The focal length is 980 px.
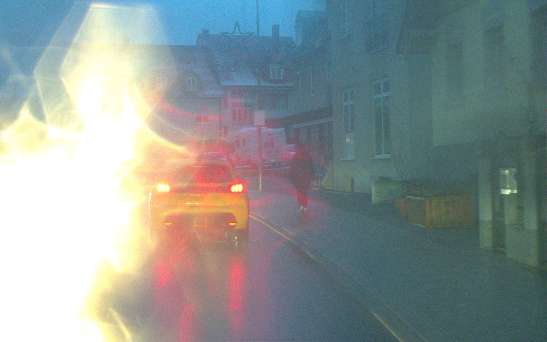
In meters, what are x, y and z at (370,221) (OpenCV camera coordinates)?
(2.06, 1.10, 20.29)

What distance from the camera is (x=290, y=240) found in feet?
52.9

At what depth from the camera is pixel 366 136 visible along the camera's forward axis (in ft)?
107

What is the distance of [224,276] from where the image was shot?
15.8 meters

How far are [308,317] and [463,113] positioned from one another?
38.3 feet

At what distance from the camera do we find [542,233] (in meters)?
11.6

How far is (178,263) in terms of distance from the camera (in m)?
15.8

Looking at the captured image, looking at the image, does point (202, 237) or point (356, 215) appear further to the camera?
point (356, 215)

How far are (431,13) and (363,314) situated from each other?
12.7m

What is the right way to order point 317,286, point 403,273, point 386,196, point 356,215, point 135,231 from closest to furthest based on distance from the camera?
1. point 317,286
2. point 403,273
3. point 135,231
4. point 356,215
5. point 386,196

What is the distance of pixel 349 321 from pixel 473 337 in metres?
1.45

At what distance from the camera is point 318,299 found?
33.3 feet

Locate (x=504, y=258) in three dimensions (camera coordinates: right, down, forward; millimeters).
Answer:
(3083, 1201, 12920)

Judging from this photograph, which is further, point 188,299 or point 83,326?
point 188,299

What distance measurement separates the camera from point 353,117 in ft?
113

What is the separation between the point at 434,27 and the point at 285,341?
1444 cm

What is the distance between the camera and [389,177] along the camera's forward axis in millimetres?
30606

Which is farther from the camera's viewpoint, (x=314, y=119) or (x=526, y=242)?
(x=314, y=119)

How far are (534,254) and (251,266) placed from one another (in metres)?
5.36

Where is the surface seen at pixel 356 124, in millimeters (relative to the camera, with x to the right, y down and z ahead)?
(2972, -1487, 34166)

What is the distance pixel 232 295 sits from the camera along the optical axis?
1575cm

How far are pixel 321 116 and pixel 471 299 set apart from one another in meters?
43.1

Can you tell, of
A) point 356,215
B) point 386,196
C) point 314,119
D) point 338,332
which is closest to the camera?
point 338,332
